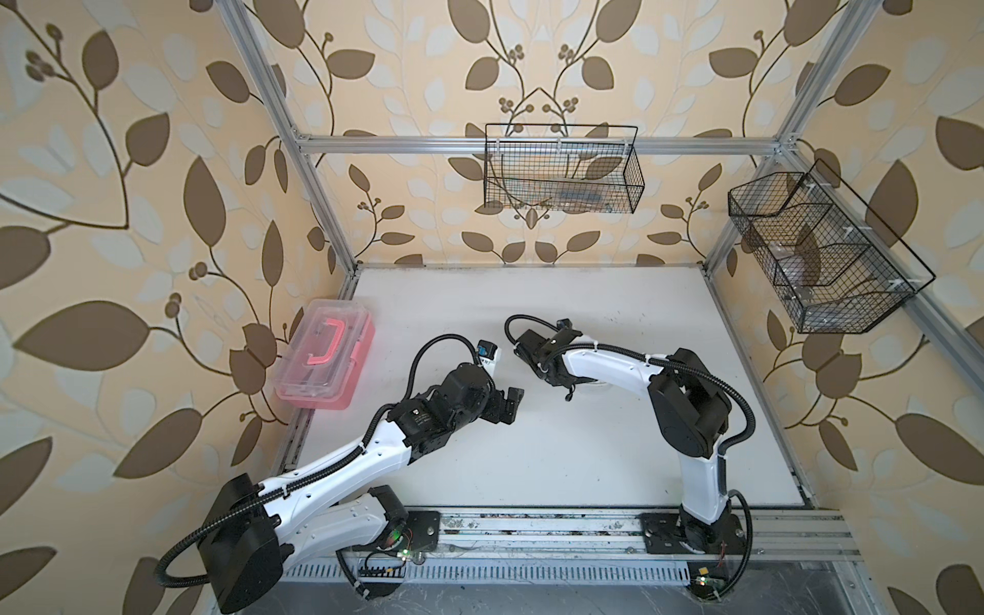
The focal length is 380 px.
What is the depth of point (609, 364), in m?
0.599
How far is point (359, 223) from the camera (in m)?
1.139
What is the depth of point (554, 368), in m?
0.685
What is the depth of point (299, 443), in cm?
89.6
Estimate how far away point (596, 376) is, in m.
0.622
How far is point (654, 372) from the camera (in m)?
0.534
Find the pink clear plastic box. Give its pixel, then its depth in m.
(325, 366), 0.883 m
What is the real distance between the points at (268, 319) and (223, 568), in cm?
56.5
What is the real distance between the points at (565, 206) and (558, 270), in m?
0.374
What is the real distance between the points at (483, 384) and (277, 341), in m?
0.591
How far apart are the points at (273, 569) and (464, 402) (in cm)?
30.0
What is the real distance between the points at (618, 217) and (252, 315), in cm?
97.6
